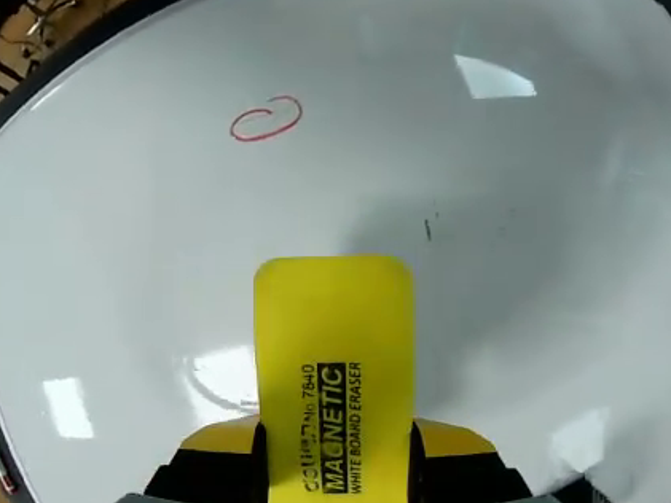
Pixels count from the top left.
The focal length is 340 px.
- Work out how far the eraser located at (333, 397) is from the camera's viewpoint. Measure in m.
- Roughly 0.08m.
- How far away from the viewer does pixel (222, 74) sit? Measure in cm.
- Roughly 19cm.
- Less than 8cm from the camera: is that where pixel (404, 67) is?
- No.
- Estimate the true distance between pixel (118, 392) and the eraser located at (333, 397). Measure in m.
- Roughly 0.18m.
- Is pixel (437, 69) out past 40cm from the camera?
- No.
